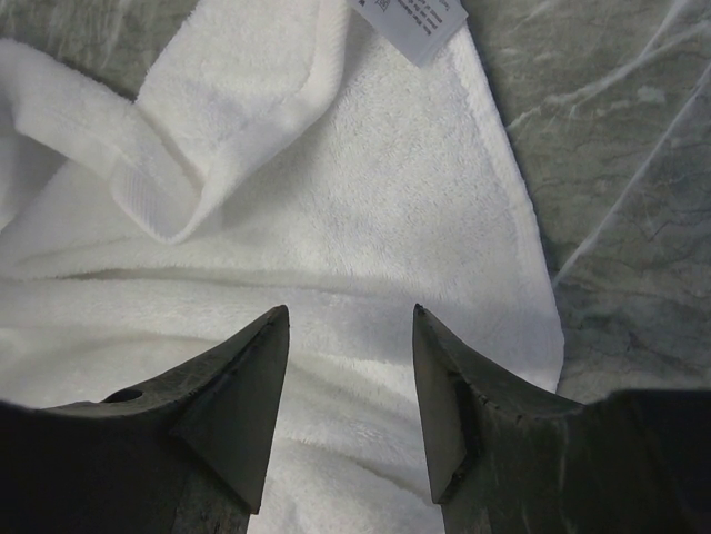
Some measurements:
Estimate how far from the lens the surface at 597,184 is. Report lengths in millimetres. Around 163 millimeters
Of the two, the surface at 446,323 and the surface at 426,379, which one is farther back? The surface at 446,323
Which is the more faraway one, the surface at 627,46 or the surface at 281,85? The surface at 281,85
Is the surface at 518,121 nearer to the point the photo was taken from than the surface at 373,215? Yes
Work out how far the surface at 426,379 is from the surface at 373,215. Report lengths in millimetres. Around 100 millimeters
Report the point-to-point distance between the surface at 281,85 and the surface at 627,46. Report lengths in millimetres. Around 135 millimeters
